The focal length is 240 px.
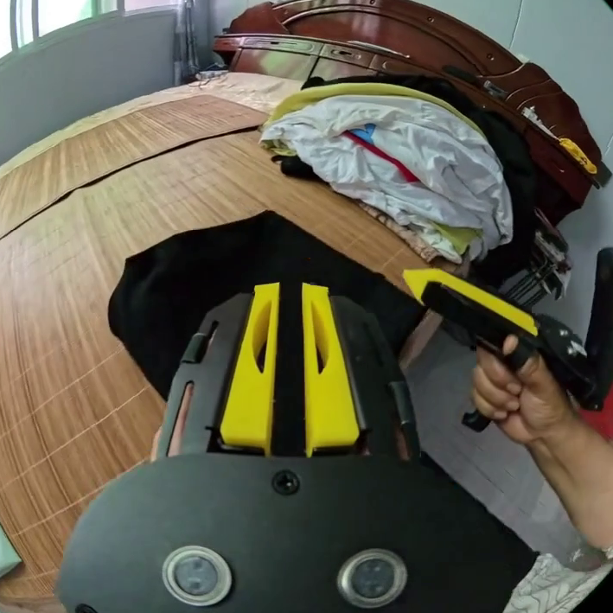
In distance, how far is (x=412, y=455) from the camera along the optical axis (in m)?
0.060

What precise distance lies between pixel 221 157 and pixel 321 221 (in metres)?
0.391

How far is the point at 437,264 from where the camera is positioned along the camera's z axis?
0.493 meters

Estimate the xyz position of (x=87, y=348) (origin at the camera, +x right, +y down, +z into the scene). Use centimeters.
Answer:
(-33.9, 7.1, 28.3)

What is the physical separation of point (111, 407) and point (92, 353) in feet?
0.316

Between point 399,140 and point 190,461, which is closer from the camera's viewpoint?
point 190,461

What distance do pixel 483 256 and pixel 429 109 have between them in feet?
1.432

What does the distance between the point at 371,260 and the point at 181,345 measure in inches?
14.36

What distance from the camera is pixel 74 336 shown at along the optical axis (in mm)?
285

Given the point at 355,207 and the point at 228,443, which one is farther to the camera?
the point at 355,207

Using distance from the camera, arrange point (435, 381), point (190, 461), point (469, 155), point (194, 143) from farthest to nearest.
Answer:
point (435, 381)
point (194, 143)
point (469, 155)
point (190, 461)

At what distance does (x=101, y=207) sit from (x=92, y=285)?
25.6cm

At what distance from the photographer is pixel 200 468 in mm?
48

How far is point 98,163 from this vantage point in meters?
0.532

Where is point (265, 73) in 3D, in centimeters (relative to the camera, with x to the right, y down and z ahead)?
(-23.5, -154.4, 115.4)

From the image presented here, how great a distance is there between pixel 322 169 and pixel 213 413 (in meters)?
0.601

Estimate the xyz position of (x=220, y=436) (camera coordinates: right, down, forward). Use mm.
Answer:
(-24, 38, 63)

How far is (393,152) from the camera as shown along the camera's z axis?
45.9 centimetres

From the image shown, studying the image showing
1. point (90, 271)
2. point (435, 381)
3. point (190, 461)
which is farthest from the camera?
point (435, 381)

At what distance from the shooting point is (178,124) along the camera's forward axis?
28.82 inches

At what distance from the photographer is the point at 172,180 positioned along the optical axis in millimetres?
523

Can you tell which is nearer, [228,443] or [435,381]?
[228,443]

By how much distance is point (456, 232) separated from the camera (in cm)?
50.6
